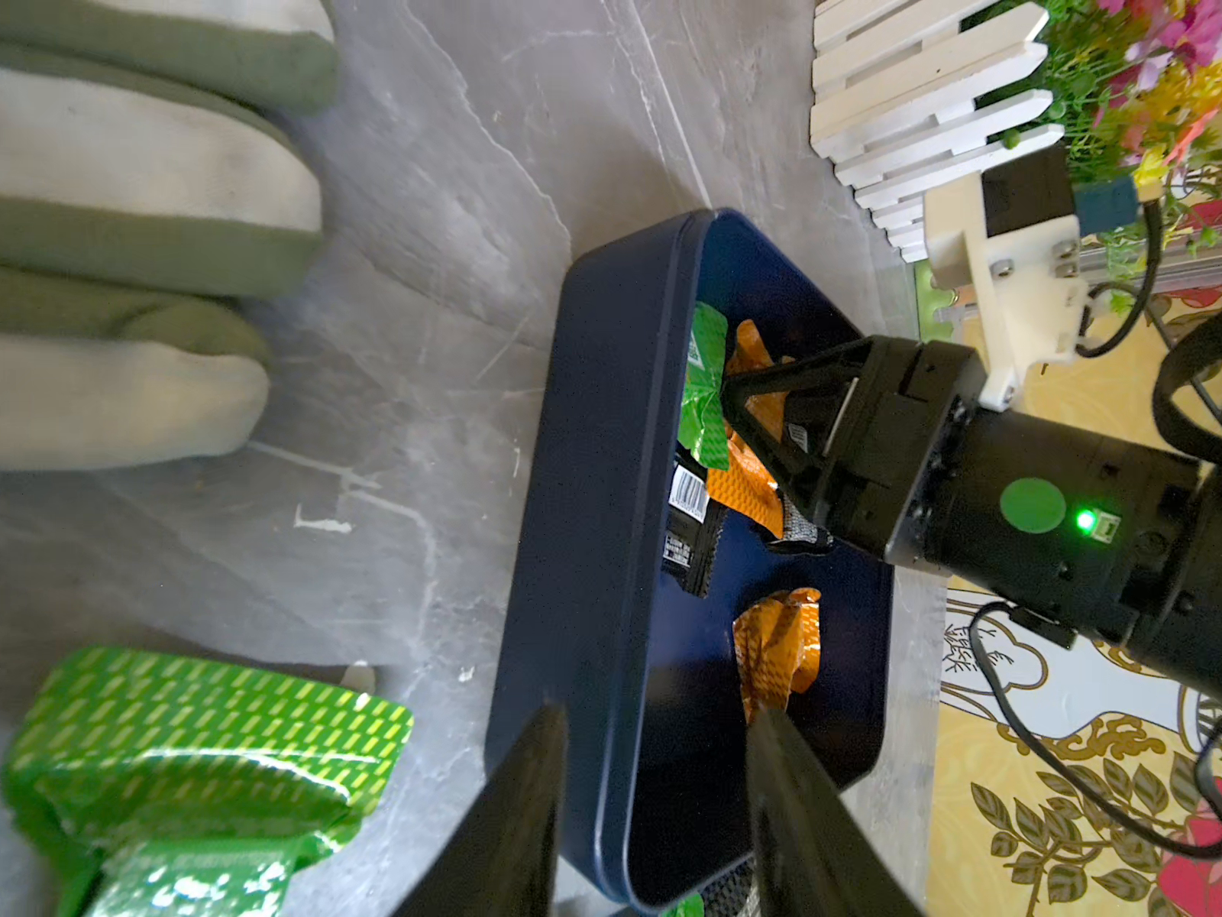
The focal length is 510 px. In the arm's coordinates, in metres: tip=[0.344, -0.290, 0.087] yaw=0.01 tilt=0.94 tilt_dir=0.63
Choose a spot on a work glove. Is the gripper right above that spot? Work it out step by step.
Work glove: pixel (111, 198)
Spot straight below the gripper: (442, 634)
Gap right in the image ≈ -0.069 m
Gap up in the image ≈ 0.094 m
Image right, in the arm's axes = (cos(yaw), sin(yaw)) = (cos(0.01), sin(0.01)) = (1.000, 0.010)
Image up, in the arm's axes = (-sin(yaw), cos(yaw)) = (-0.010, 1.000)
Move = gap right × image right + gap up × image up = -0.069 × (1.000, 0.010) + 0.094 × (-0.010, 1.000) = (-0.070, 0.093) m
Target = tip + move = (0.344, -0.290) + (-0.070, 0.093) = (0.274, -0.197) m
Distance to move = √((-0.070)² + 0.093²) = 0.116 m
Lined up (within 0.02 m)? 0.116 ≥ 0.02, so no
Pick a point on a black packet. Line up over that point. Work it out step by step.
Black packet: pixel (686, 539)
Spot straight below the gripper: (442, 634)
Gap right in the image ≈ 0.096 m
Gap up in the image ≈ 0.017 m
Image right, in the arm's axes = (cos(yaw), sin(yaw)) = (cos(0.01), sin(0.01)) = (1.000, 0.010)
Image up, in the arm's axes = (-sin(yaw), cos(yaw)) = (-0.010, 1.000)
Move = gap right × image right + gap up × image up = 0.096 × (1.000, 0.010) + 0.017 × (-0.010, 1.000) = (0.096, 0.018) m
Target = tip + move = (0.344, -0.290) + (0.096, 0.018) = (0.440, -0.272) m
Distance to move = √(0.096² + 0.018²) = 0.098 m
Lined up to begin with (within 0.02 m)? 0.098 ≥ 0.02, so no
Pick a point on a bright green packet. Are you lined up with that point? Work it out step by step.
Bright green packet: pixel (205, 738)
Spot straight below the gripper: (442, 634)
Gap right in the image ≈ -0.054 m
Gap up in the image ≈ -0.006 m
Image right, in the arm's axes = (cos(yaw), sin(yaw)) = (cos(0.01), sin(0.01)) = (1.000, 0.010)
Image up, in the arm's axes = (-sin(yaw), cos(yaw)) = (-0.010, 1.000)
Move = gap right × image right + gap up × image up = -0.054 × (1.000, 0.010) + (-0.006) × (-0.010, 1.000) = (-0.054, -0.007) m
Target = tip + move = (0.344, -0.290) + (-0.054, -0.007) = (0.290, -0.297) m
Distance to move = √((-0.054)² + (-0.007)²) = 0.054 m
Lined up (within 0.02 m)? 0.054 ≥ 0.02, so no
